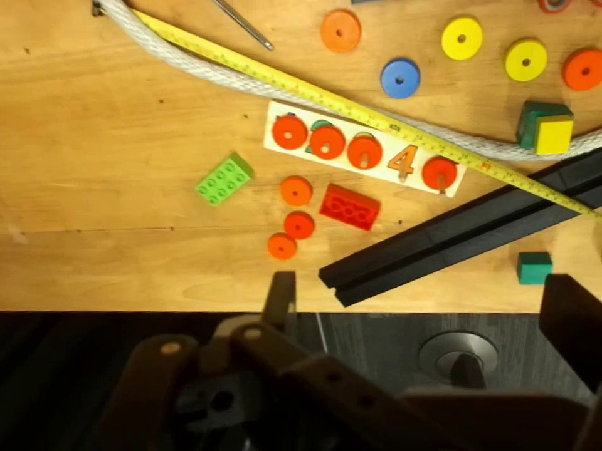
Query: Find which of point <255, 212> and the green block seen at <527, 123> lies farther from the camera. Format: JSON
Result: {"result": "point <255, 212>"}
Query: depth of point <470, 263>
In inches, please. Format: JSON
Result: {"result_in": 22.1}
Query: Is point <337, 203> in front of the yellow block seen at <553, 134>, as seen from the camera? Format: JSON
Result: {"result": false}
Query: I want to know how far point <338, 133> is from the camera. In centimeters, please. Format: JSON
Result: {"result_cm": 47.5}
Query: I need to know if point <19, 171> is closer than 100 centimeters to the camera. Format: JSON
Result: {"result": true}
